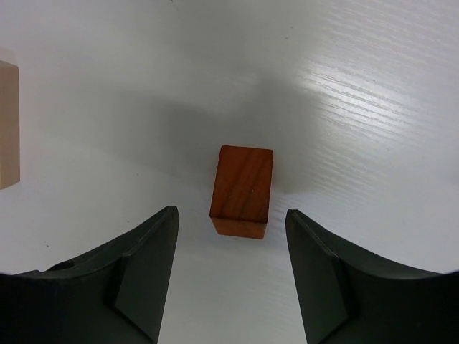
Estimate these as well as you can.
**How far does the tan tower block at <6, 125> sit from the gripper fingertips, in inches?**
6in

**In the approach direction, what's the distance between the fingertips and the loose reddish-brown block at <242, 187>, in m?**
0.01m

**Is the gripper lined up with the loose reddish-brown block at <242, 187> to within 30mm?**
yes

